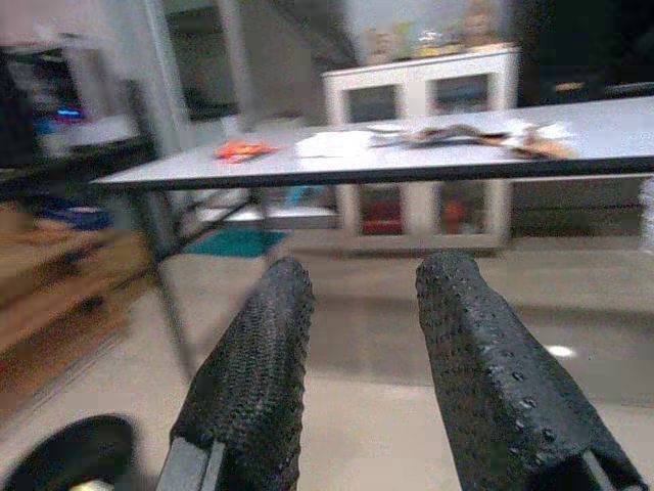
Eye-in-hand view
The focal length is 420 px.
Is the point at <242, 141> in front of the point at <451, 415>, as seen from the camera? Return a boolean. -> False
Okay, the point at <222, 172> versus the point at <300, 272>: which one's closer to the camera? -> point at <300, 272>
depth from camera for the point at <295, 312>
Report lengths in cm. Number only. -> 7.8
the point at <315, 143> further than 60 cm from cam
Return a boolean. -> True
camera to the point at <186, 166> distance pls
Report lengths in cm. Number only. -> 102.8
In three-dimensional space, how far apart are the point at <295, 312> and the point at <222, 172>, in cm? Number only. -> 89.6
